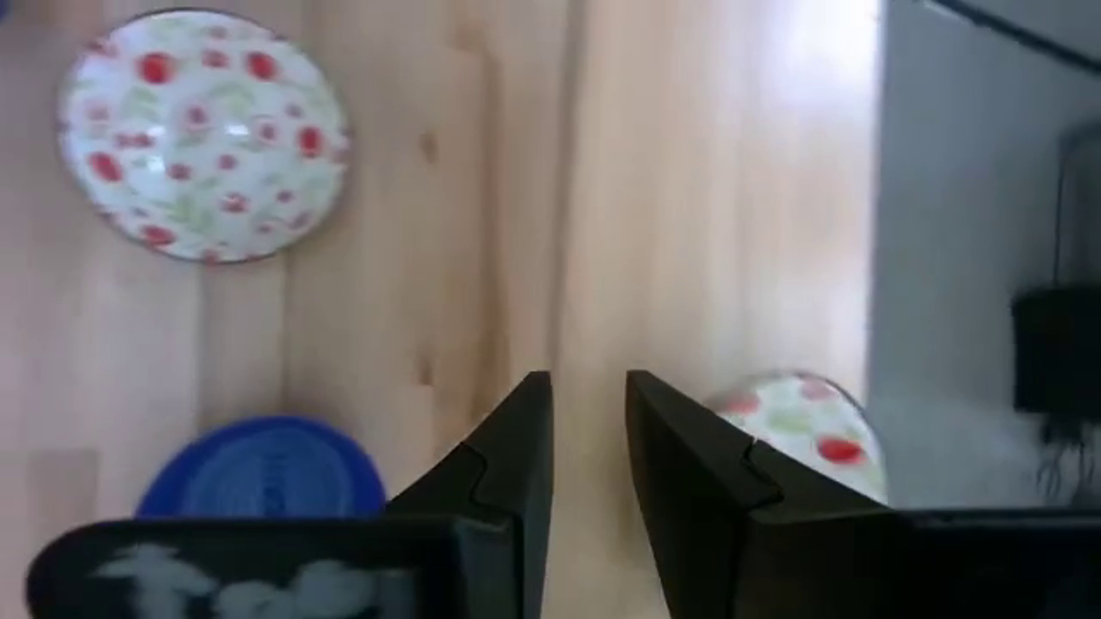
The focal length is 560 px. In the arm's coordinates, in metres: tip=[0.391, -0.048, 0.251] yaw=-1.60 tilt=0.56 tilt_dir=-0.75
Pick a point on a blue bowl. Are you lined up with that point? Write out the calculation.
Blue bowl: at (272, 466)
Where the gripper would land: (403, 357)
Offset right in the picture ≈ -0.075 m
Offset up in the picture ≈ -0.062 m
Picture right, in the arm's axes = (cos(yaw), sin(yaw)) = (cos(-1.60), sin(-1.60)) = (-0.029, -1.000)
Picture up, in the arm's axes = (-sin(yaw), cos(yaw)) = (1.000, -0.029)
Move = offset right × picture right + offset up × picture up = -0.075 × (-0.029, -1.000) + (-0.062) × (1.000, -0.029) = (-0.060, 0.077) m
Target = tip + move = (0.391, -0.048) + (-0.060, 0.077) = (0.331, 0.029) m
Length of the move = √((-0.060)² + 0.077²) = 0.098 m
Lined up (within 0.02 m)? 0.098 ≥ 0.02, so no
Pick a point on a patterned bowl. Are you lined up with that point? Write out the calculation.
Patterned bowl: at (203, 136)
Where the gripper would land: (403, 357)
Offset right in the picture ≈ -0.113 m
Offset up in the picture ≈ 0.124 m
Picture right, in the arm's axes = (cos(yaw), sin(yaw)) = (cos(-1.60), sin(-1.60)) = (-0.029, -1.000)
Picture up, in the arm's axes = (-sin(yaw), cos(yaw)) = (1.000, -0.029)
Move = offset right × picture right + offset up × picture up = -0.113 × (-0.029, -1.000) + 0.124 × (1.000, -0.029) = (0.127, 0.109) m
Target = tip + move = (0.391, -0.048) + (0.127, 0.109) = (0.518, 0.061) m
Length of the move = √(0.127² + 0.109²) = 0.167 m
Lined up (within 0.02 m)? 0.167 ≥ 0.02, so no
